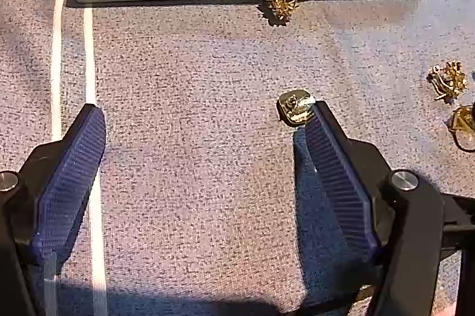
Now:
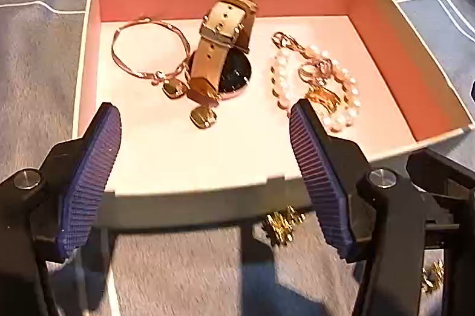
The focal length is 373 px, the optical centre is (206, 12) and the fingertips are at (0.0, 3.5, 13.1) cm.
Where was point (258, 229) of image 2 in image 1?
[255, 8]
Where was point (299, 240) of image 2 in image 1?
[299, 22]
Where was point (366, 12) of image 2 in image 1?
out of view
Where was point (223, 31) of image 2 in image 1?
out of view
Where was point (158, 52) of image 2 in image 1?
out of view
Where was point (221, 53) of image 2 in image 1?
out of view
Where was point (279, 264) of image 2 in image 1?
[277, 41]
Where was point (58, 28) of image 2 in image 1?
out of view
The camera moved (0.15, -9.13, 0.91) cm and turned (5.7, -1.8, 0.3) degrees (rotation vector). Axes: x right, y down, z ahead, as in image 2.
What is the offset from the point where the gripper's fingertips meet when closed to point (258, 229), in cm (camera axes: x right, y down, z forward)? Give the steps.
Same point in image 1: (255, 8)
Lens distortion: too large to triangulate
Depth by eye ≈ 15.8 cm
Right of the camera ≈ 2.5 cm
Down from the camera ≈ 10.6 cm
From the fingertips = (right, down, depth) - fingertips = (2.5, 10.6, 15.8) - (0.0, 3.5, 13.1) = (2.5, 7.1, 2.7) cm
Between the fingers? no
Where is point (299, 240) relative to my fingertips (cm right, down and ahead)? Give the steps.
Same point in image 1: (299, 22)
Lens distortion: too large to triangulate
Depth by eye ≈ 15.3 cm
Right of the camera ≈ 4.5 cm
Down from the camera ≈ 11.2 cm
From the fingertips = (right, down, depth) - fingertips = (4.5, 11.2, 15.3) - (0.0, 3.5, 13.1) = (4.5, 7.7, 2.2) cm
Between the fingers? no
